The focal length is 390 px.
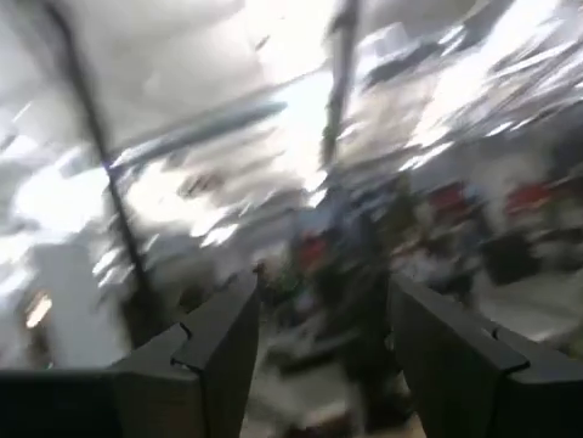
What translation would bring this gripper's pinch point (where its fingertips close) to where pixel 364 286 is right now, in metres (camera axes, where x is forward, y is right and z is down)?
(0.566, 0.116, 0.097)

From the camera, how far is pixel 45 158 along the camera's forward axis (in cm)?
328.3

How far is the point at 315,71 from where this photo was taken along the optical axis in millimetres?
3299

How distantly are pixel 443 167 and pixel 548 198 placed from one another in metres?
1.08

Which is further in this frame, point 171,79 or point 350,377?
point 171,79

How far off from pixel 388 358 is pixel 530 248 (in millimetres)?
3892

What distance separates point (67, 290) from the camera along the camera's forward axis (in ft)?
14.09

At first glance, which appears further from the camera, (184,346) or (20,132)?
(20,132)

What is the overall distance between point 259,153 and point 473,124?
2379 millimetres

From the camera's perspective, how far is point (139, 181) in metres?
3.87

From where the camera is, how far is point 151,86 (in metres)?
2.96

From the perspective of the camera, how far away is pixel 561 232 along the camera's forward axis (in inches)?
154.90

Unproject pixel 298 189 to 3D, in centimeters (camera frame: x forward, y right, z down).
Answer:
(460.8, 7.7, -34.6)

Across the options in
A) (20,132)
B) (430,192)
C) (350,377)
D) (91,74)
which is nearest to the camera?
(350,377)

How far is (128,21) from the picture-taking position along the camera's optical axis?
2410 mm

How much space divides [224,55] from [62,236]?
2835mm

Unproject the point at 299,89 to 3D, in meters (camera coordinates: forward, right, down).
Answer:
(3.430, 0.068, -1.126)

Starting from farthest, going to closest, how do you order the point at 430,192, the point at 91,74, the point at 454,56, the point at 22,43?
1. the point at 430,192
2. the point at 454,56
3. the point at 91,74
4. the point at 22,43

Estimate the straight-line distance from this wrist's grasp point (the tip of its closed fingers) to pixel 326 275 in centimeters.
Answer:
61.5

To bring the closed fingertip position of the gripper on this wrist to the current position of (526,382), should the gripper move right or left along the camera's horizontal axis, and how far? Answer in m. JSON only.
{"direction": "right", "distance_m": 0.024}

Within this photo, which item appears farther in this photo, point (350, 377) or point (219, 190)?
point (219, 190)

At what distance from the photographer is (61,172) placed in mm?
3457

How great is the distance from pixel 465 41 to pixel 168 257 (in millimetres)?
3747

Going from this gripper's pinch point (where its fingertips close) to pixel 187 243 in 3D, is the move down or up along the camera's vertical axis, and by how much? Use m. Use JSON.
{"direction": "down", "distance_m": 0.272}

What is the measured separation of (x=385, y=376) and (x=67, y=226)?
4250 millimetres

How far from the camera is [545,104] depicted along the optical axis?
4.27 m

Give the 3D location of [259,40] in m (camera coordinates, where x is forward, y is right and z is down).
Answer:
(2.877, -0.237, -1.303)
